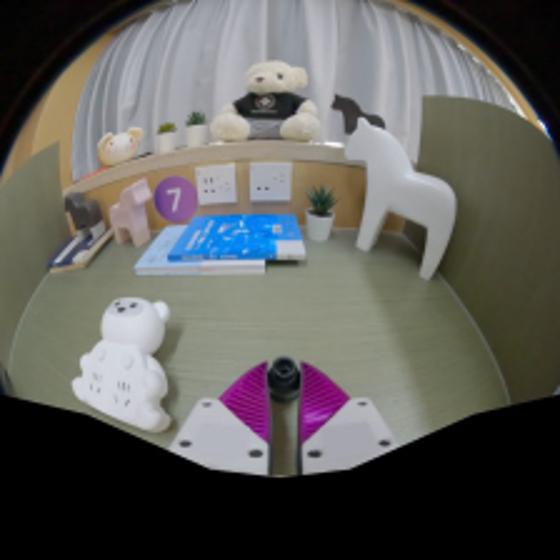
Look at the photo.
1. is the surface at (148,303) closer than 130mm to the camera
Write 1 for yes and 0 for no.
0
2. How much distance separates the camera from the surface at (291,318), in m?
0.279
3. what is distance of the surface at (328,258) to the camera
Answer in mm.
395
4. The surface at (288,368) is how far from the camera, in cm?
14.7
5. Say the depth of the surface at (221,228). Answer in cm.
41.6
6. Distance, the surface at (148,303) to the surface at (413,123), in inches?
45.7
